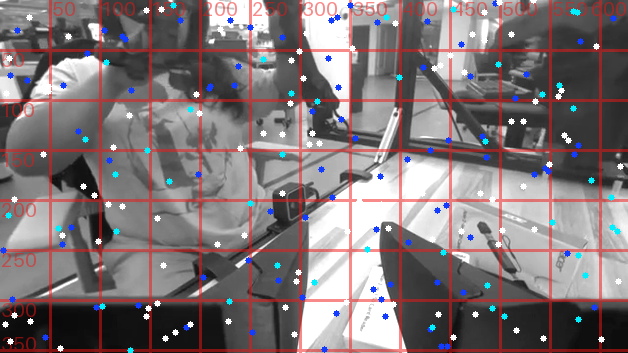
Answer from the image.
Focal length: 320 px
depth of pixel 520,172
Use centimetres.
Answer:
65.9
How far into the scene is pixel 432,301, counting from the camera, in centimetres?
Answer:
7.0
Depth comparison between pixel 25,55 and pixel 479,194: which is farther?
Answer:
pixel 25,55
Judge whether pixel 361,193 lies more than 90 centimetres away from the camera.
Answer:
no
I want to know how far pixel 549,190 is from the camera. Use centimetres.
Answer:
57.5
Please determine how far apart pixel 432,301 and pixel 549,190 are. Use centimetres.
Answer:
64.5
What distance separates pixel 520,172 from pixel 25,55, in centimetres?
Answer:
360.2
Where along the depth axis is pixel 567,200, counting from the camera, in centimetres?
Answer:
53.7
